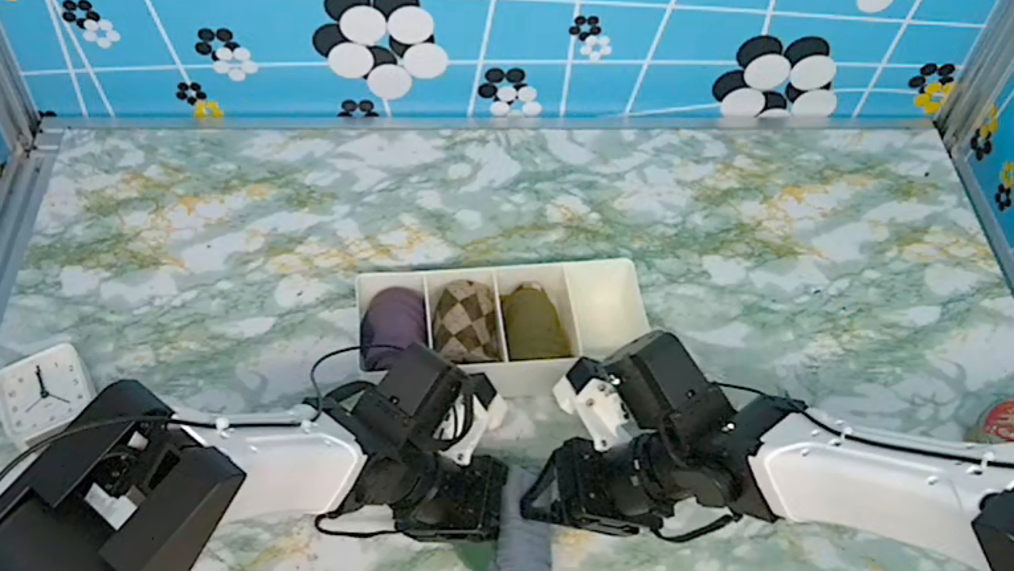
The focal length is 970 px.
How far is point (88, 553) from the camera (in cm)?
48.8
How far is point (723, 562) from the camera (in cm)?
88.2
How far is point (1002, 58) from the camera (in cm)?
115.2
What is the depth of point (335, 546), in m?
0.89
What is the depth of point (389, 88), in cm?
123.2
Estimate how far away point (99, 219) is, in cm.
113.7
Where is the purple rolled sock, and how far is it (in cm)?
(396, 321), 98.2 cm
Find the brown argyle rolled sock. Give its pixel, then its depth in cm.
(465, 311), 98.2 cm
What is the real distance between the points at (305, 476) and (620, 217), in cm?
61.3
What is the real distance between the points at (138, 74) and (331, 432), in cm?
69.4
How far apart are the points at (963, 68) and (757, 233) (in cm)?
35.0
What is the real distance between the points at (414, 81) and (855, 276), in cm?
56.4
